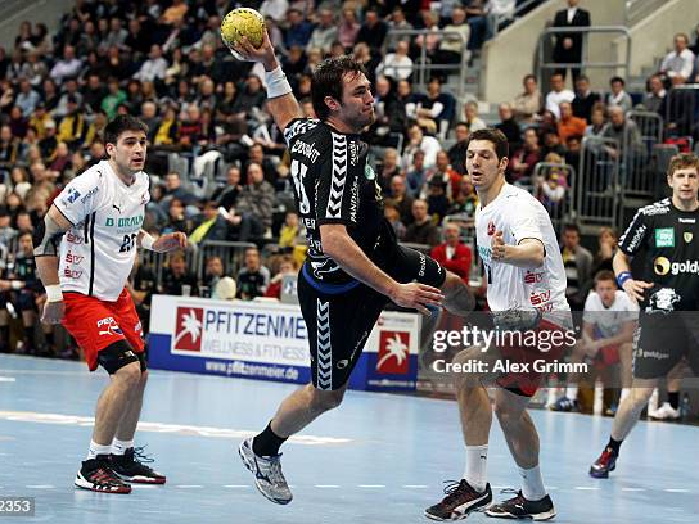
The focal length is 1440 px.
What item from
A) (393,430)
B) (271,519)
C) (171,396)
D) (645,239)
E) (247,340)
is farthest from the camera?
(247,340)

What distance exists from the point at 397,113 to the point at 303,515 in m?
15.3

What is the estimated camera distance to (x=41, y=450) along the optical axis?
10.1 m

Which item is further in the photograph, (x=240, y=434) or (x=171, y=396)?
(x=171, y=396)

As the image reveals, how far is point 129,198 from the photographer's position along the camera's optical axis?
9.04m

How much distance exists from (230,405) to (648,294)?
18.2 ft

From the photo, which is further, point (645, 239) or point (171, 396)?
point (171, 396)

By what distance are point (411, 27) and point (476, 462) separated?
58.3ft

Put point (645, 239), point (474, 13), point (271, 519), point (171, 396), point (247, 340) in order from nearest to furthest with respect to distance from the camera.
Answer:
1. point (271, 519)
2. point (645, 239)
3. point (171, 396)
4. point (247, 340)
5. point (474, 13)

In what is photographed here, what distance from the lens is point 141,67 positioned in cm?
2909

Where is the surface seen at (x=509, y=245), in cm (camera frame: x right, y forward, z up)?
(84, 756, 8)

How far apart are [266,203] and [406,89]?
3.08 meters

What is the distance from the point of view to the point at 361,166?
7399mm

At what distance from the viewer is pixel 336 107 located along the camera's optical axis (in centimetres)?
744

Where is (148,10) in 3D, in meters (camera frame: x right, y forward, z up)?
(-4.27, 30.65, 5.33)

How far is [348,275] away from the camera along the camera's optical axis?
7535mm

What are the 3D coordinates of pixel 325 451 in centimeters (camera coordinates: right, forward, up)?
(-18, 1096, -144)

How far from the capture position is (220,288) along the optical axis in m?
19.4

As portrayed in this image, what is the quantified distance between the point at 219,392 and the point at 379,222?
879cm

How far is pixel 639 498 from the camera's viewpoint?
30.5 ft

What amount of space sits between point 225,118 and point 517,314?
17.4 metres

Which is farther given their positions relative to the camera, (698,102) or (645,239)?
(698,102)

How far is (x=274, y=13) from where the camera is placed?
27.6m
